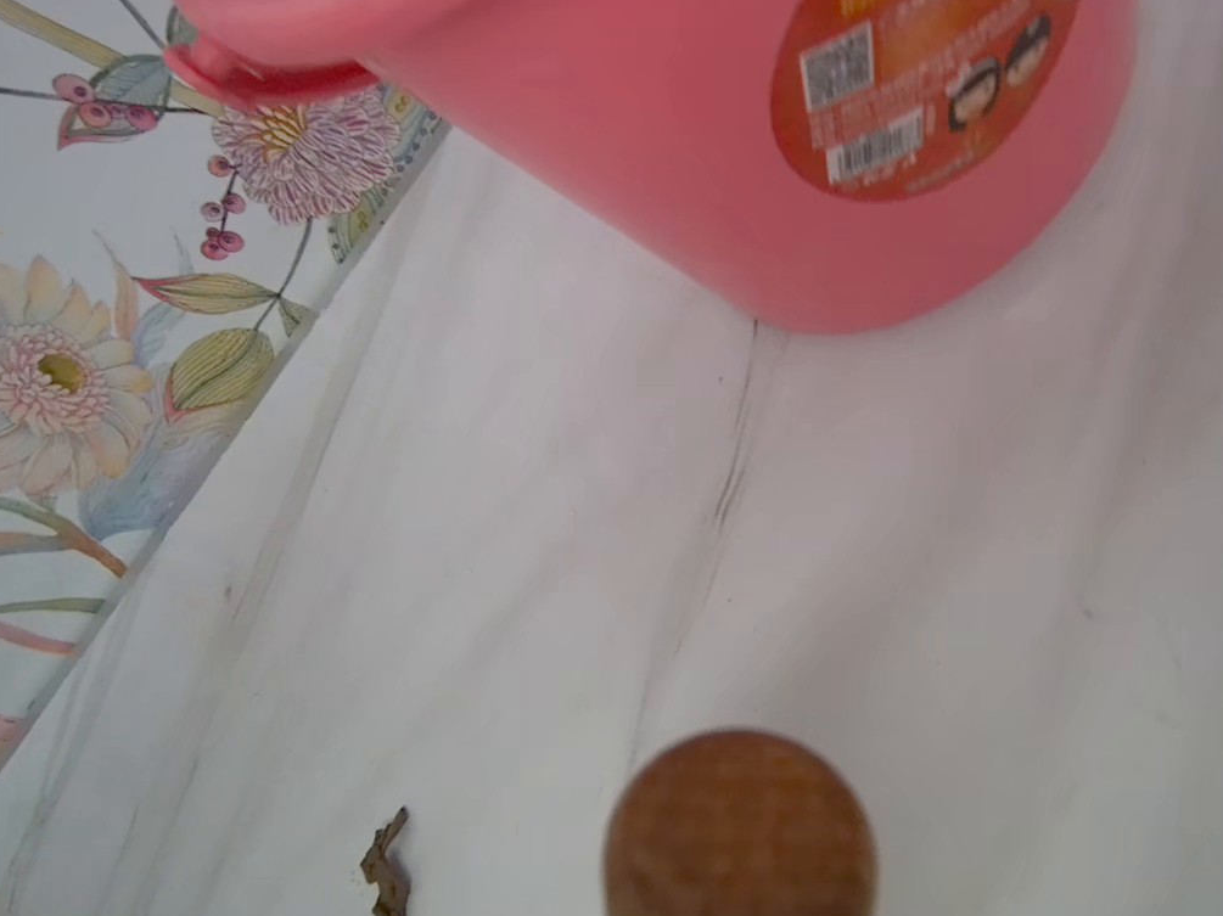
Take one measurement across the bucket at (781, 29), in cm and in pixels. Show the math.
Physical size ≈ 22.0 cm
Edges: (179, 72), (1131, 72)
Size in the image = 1131 - 179 = 952 px
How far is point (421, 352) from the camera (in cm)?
38.7
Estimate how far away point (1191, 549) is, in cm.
20.6
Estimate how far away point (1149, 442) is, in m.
0.22
